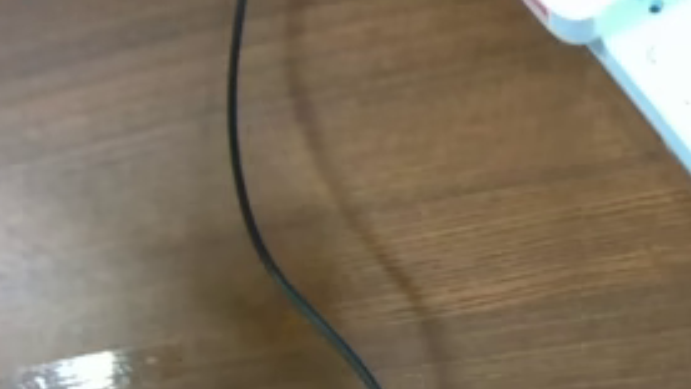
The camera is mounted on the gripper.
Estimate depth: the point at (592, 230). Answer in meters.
0.34m.
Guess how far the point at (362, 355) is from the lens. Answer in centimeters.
36cm.
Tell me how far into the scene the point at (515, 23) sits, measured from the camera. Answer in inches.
15in.
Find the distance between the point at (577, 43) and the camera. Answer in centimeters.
36cm.
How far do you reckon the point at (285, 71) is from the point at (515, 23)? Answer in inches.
4in.
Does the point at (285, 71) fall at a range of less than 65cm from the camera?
Yes.
